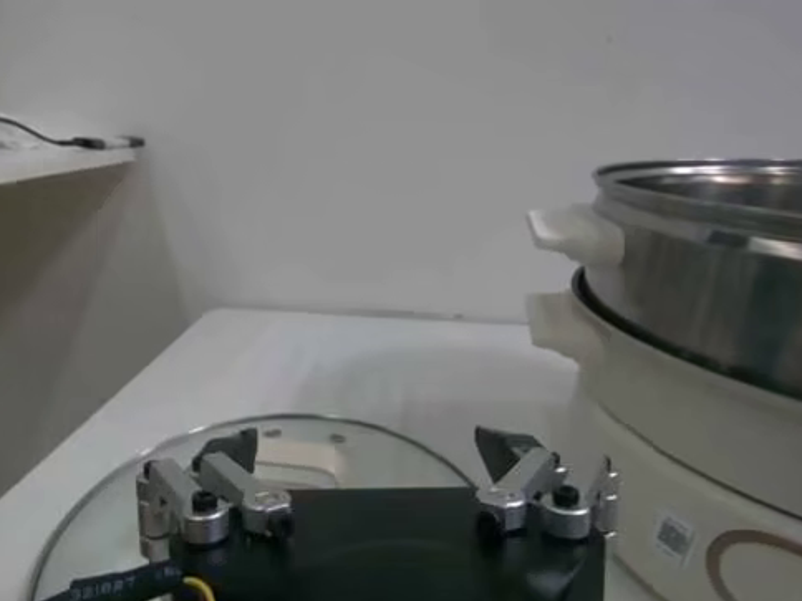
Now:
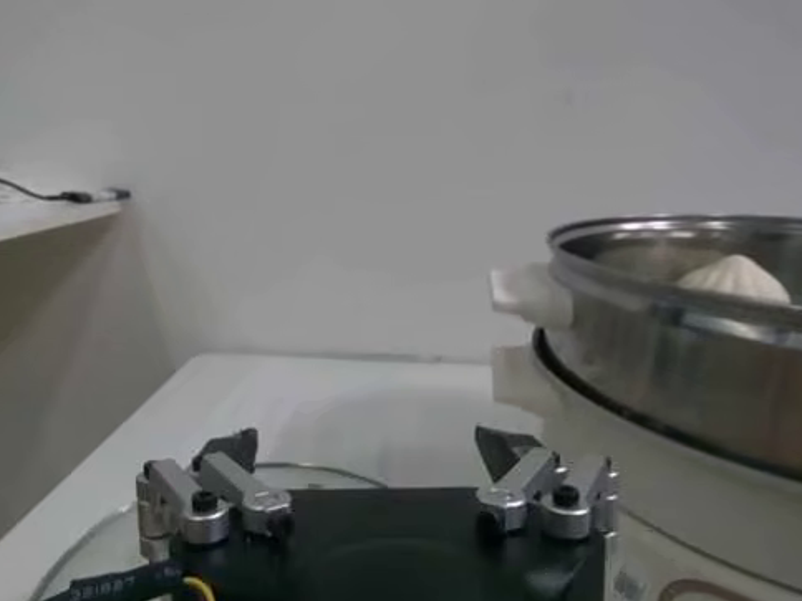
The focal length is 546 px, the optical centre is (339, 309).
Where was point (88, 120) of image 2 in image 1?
[100, 62]
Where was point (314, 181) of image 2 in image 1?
[334, 128]
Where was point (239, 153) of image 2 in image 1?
[257, 98]
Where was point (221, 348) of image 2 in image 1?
[236, 303]
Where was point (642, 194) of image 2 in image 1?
[681, 144]
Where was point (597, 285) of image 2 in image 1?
[650, 216]
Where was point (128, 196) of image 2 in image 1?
[142, 144]
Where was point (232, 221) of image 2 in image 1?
[249, 170]
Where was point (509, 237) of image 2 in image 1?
[538, 189]
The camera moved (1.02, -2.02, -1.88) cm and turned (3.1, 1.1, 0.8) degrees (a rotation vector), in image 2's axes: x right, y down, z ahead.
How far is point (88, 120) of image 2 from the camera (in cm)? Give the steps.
Match in image 1: (100, 62)
Lens distortion: small
Corrected for the turn = (100, 62) rotated by (-3.1, -1.1, -0.8) degrees = (90, 98)
Disparity in y = 98 − 120 = -22 px
Pixels from centre = 98 − 309 = -211 px
Depth = (focal length × move down − pixels from centre × move ahead) ÷ disparity = (546 × (-2.02) − (-211) × (-1.88)) ÷ (-22) = (-1102.92 − 396.68) ÷ (-22) = -1499.6 ÷ (-22) = 68.2 cm
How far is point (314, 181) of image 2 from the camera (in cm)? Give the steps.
Match in image 1: (334, 128)
Lens distortion: small
Corrected for the turn = (334, 128) rotated by (-3.1, -1.1, -0.8) degrees = (321, 160)
Disparity in y = 160 − 181 = -21 px
Pixels from centre = 160 − 309 = -149 px
Depth = (focal length × move down − pixels from centre × move ahead) ÷ disparity = (546 × (-2.02) − (-149) × (-1.88)) ÷ (-21) = (-1102.92 − 280.12) ÷ (-21) = -1383.04 ÷ (-21) = 65.9 cm
